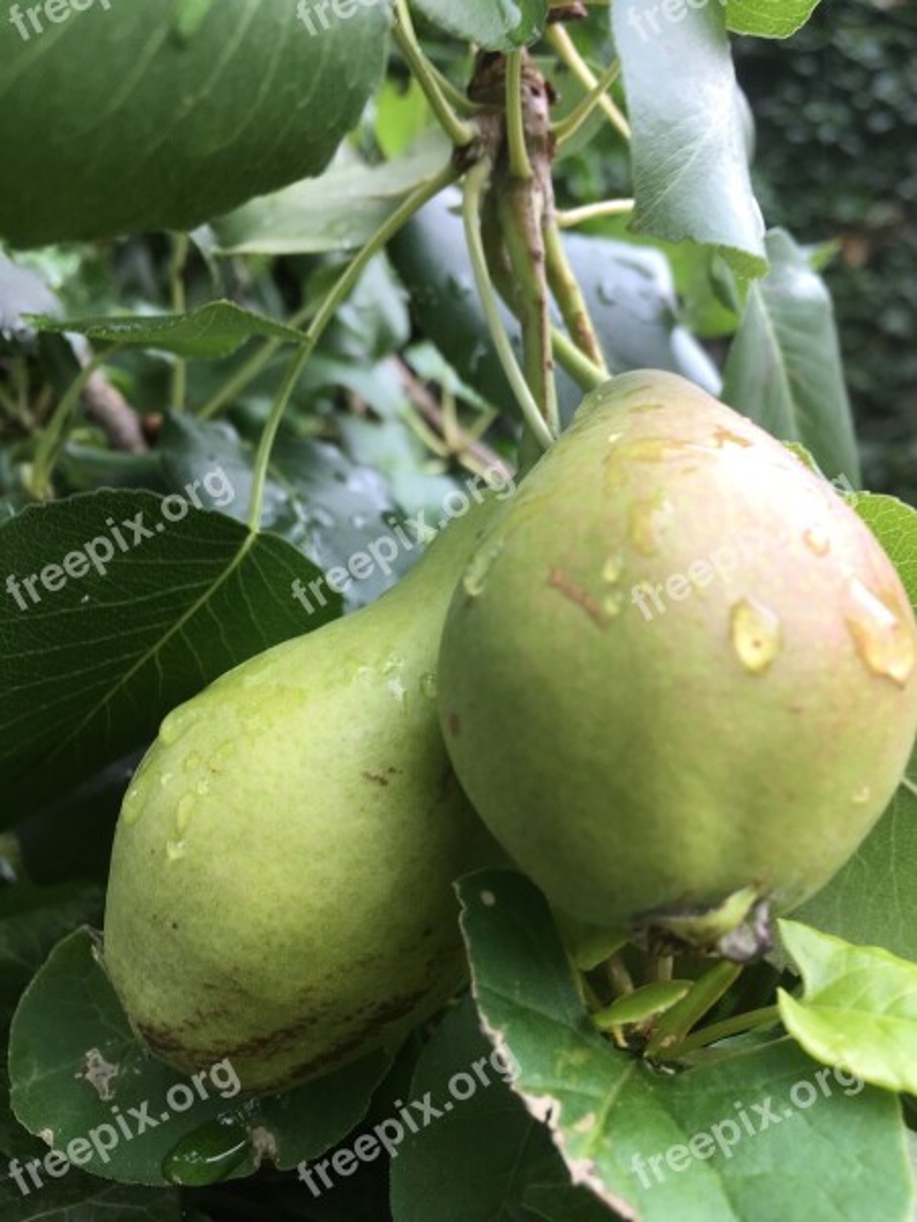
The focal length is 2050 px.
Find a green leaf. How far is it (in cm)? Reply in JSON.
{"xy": [153, 1094], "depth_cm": 30.9}
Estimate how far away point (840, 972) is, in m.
0.277
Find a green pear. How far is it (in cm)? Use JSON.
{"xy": [300, 850], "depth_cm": 27.1}
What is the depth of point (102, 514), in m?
0.332
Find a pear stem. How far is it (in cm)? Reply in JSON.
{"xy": [492, 302], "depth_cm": 33.1}
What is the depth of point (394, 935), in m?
0.275
